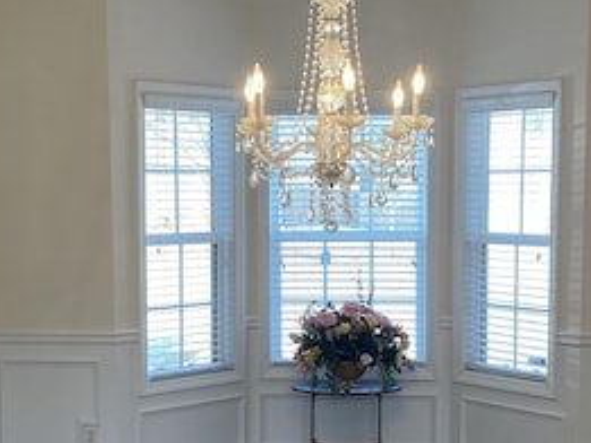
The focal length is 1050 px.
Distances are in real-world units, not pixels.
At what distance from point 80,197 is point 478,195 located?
7.05 ft

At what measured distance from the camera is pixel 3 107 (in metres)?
5.39

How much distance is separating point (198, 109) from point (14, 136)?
972 mm

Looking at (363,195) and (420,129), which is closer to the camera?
(420,129)

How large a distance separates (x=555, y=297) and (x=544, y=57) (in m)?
1.25

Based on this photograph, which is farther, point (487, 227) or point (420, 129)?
point (487, 227)

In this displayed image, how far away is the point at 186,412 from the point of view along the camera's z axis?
573 cm

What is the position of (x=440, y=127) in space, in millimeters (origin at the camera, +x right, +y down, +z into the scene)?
(816, -524, 5888)

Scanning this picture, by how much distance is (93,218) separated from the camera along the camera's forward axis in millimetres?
5380

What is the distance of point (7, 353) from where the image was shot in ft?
17.8

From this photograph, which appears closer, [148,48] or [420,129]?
[420,129]

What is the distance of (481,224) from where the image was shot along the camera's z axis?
19.1 feet

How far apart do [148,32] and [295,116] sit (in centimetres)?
94

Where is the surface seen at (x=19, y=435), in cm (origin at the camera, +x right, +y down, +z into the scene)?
(-143, 111, 546)

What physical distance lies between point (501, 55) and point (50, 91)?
2.36 metres

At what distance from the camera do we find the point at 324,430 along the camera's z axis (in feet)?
19.6

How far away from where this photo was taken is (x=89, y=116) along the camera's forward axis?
5.36 metres

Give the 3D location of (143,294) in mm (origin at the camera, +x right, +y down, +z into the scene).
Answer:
(-793, 389, 5526)

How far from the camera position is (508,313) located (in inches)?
223

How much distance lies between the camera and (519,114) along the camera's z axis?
5.60 metres

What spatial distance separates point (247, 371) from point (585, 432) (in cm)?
192
